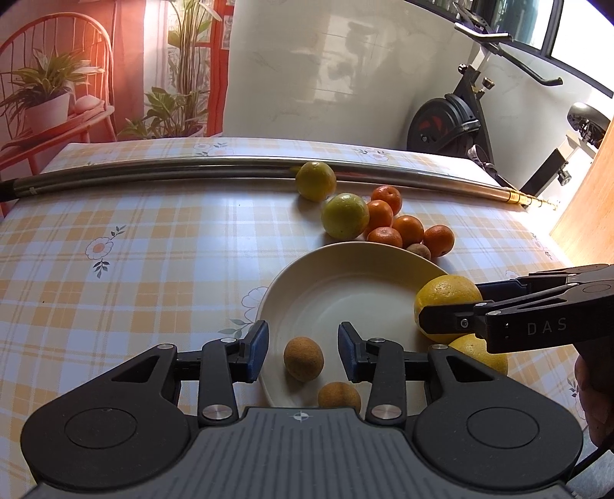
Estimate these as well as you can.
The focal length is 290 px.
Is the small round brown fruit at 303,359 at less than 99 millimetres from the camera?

nope

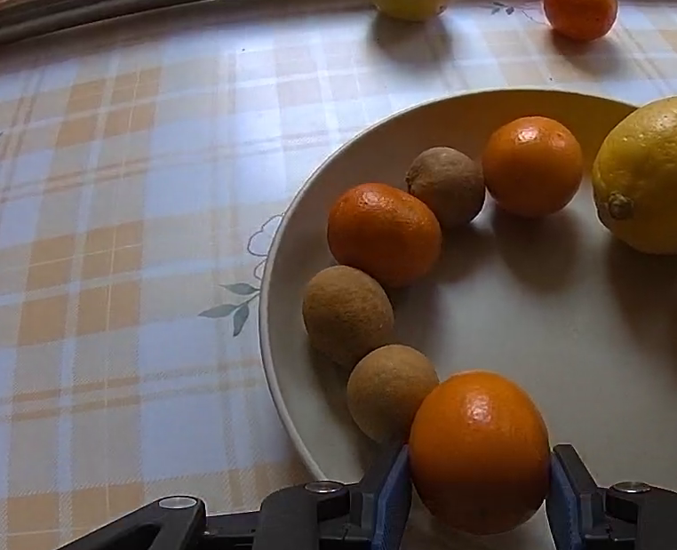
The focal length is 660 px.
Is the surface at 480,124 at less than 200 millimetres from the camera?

nope

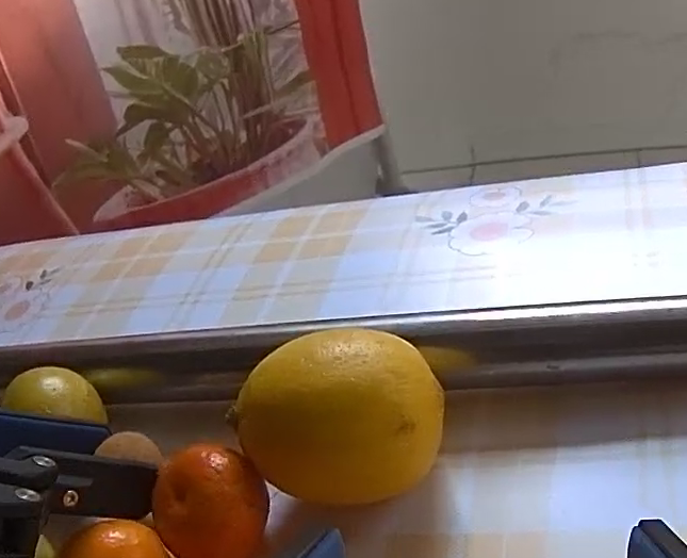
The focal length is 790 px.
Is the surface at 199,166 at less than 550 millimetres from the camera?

nope

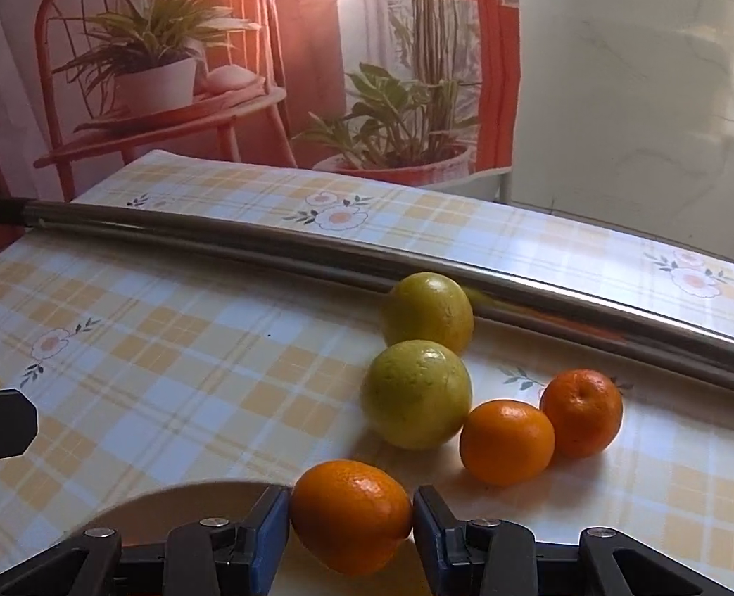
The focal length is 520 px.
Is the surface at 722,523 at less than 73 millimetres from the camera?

nope

